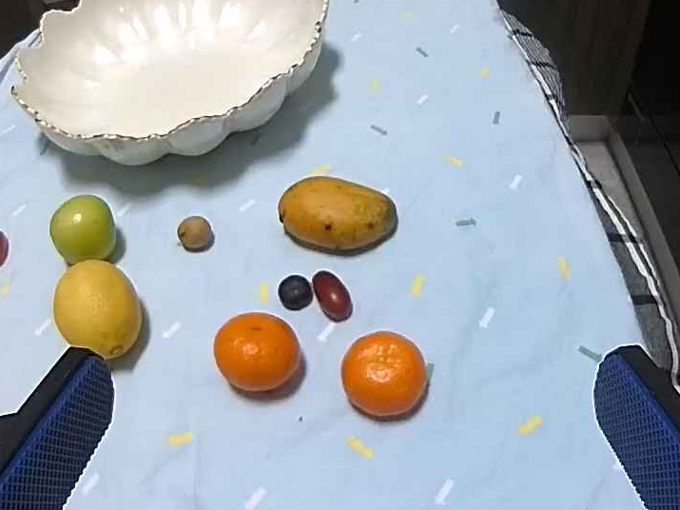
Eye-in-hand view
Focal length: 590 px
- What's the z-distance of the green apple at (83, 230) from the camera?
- 35.9 centimeters
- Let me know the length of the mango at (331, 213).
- 7.7 centimeters
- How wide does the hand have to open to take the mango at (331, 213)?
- 4.7 centimeters
